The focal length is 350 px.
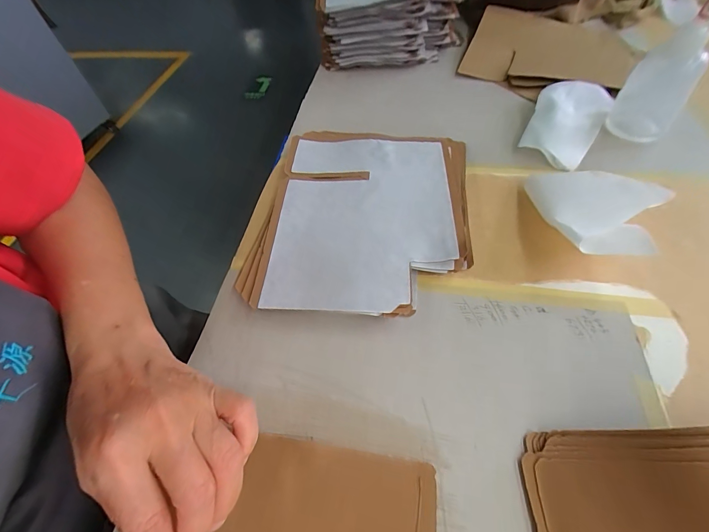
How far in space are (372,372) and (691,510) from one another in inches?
7.76

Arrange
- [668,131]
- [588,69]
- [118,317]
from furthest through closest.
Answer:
1. [588,69]
2. [668,131]
3. [118,317]

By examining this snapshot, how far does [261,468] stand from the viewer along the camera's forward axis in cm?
24.0

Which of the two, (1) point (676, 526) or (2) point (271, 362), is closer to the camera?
(1) point (676, 526)

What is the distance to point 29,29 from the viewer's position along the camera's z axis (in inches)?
52.38

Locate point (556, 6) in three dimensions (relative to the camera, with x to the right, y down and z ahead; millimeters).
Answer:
(335, -429, 575)

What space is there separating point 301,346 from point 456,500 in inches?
6.17

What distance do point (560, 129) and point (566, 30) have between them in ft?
0.978

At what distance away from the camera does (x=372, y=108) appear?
59.3 cm

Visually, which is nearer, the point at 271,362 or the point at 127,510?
the point at 127,510

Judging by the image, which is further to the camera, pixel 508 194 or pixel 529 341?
pixel 508 194

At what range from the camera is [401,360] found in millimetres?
287

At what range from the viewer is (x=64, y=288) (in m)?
0.246

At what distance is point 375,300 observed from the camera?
0.299 meters

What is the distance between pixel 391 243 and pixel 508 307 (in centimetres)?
11.9

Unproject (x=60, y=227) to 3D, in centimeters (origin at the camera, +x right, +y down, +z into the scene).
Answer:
(-23.5, -3.1, 27.8)

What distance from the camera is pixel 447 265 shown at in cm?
31.9

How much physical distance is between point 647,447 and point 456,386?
0.116 metres

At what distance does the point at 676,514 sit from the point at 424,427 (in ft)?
0.465

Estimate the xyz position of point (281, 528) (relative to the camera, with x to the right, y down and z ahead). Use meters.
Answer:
(-0.047, 0.168, 0.222)

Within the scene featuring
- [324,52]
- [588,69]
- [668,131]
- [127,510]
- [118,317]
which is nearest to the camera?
[127,510]

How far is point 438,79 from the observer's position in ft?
1.838

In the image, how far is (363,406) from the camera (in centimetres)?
26.6
